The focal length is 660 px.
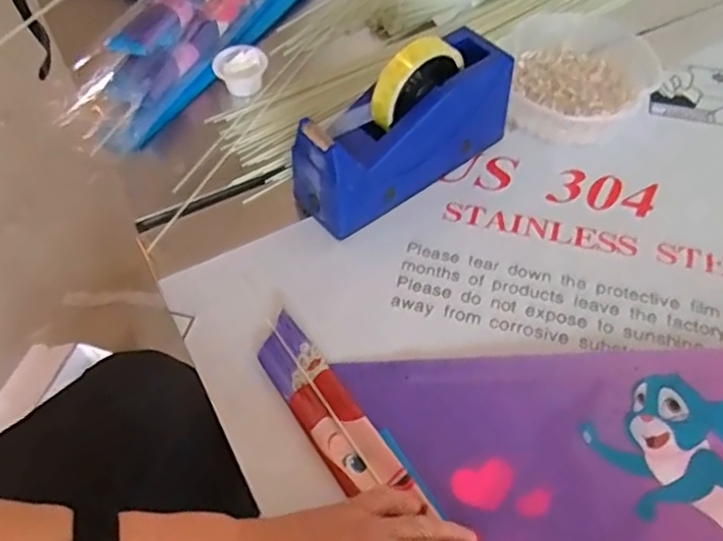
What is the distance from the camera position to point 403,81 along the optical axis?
52.2cm

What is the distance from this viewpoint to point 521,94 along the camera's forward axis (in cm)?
65.2

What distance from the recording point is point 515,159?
0.625m

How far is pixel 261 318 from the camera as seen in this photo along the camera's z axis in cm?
52.4

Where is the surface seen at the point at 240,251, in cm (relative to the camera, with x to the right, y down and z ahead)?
(-10.4, -1.6, 57.0)

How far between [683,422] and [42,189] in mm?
1052

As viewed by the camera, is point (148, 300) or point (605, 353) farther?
point (148, 300)

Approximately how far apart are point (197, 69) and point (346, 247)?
0.841 feet

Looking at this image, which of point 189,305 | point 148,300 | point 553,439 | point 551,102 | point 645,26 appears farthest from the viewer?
point 148,300

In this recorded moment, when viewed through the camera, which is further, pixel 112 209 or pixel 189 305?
pixel 112 209

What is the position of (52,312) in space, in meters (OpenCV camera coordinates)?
(-0.491, 0.067, 1.047)

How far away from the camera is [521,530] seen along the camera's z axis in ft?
1.417

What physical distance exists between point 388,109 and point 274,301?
0.181 metres

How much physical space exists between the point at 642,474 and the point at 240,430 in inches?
11.31

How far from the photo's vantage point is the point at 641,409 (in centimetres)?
47.5

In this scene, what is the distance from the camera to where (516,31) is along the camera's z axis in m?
0.681

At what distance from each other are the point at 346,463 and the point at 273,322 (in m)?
0.130

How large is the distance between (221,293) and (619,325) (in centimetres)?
32.1

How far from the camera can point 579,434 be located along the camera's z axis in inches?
18.37

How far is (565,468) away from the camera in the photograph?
1.493ft

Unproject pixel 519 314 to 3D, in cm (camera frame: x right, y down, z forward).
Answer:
(12.7, 3.5, 52.7)

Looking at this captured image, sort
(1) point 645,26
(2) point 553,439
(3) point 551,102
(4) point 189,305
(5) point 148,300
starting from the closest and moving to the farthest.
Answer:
(2) point 553,439
(4) point 189,305
(3) point 551,102
(1) point 645,26
(5) point 148,300

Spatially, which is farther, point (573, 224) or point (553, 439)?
point (573, 224)
